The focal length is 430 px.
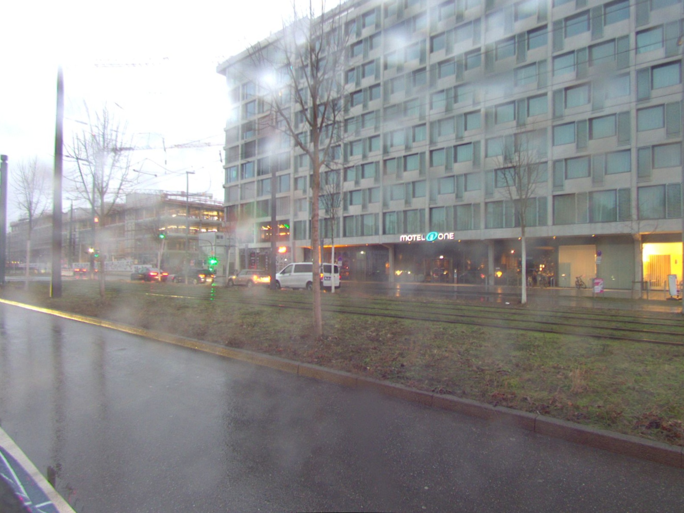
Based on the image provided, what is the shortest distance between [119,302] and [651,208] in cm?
3412

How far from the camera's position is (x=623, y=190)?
31.5 meters

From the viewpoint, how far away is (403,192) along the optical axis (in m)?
44.5

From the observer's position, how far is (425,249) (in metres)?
44.8

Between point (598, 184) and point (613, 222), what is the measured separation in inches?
122

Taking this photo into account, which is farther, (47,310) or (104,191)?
(104,191)

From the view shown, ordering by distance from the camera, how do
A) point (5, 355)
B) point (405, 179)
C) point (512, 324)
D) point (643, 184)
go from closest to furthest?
point (5, 355) → point (512, 324) → point (643, 184) → point (405, 179)

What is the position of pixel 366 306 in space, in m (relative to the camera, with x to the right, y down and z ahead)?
(0.81, 1.62, 14.27)

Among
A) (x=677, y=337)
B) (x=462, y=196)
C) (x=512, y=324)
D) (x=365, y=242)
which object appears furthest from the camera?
(x=365, y=242)

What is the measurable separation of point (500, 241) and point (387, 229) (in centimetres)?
1214

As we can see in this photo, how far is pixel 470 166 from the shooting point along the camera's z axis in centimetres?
3945

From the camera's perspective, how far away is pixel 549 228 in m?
34.6

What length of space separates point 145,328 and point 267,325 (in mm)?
2516

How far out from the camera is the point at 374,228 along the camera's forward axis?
47.0 m

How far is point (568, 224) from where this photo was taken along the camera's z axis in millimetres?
34077

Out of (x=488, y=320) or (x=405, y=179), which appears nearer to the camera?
(x=488, y=320)

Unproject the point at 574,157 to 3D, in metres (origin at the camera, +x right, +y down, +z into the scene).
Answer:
(18.52, -7.63, 33.72)

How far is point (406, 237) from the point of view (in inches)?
1723

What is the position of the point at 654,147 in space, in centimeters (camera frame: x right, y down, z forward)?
(2260, -769, 3054)

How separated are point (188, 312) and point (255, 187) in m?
53.8

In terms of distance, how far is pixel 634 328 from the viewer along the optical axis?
9.19 metres

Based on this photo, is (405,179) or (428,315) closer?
(428,315)

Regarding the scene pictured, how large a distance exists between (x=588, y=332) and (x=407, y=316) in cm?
415
